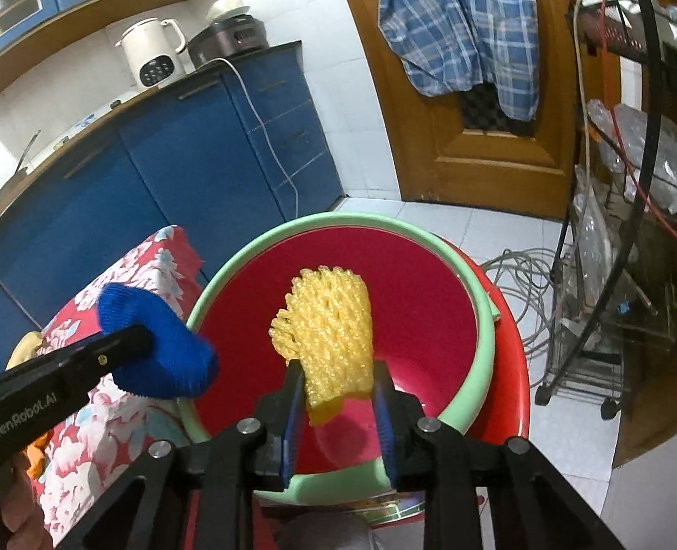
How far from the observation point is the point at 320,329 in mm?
120

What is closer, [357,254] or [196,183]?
[357,254]

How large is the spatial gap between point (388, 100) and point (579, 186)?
713mm

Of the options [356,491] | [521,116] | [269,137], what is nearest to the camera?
[356,491]

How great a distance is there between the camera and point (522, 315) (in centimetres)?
71.2

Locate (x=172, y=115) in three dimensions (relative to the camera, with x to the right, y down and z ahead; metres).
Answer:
(-0.462, -0.456, 0.656)

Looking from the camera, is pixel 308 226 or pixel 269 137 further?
pixel 269 137

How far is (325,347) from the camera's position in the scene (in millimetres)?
116

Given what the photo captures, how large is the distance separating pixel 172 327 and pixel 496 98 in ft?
3.415

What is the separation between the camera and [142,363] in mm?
135

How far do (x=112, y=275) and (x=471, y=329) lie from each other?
0.464 m

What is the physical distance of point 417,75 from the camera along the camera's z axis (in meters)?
0.789

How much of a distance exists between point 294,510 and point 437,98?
3.725 feet

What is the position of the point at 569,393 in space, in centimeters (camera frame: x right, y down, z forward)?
(55.3, 27.2, 50.9)

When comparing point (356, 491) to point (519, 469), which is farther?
point (356, 491)

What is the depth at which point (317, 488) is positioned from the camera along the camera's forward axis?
11.5 centimetres

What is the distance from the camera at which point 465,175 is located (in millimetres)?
1016

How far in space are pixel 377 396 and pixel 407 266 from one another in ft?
0.648

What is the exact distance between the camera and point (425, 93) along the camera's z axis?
82.4 centimetres

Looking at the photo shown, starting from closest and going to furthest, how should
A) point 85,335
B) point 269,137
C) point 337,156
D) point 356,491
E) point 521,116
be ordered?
point 356,491, point 85,335, point 521,116, point 269,137, point 337,156

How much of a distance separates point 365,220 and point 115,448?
0.287 m

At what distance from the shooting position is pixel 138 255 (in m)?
0.367

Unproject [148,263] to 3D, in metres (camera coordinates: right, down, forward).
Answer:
(-0.246, -0.019, 0.332)
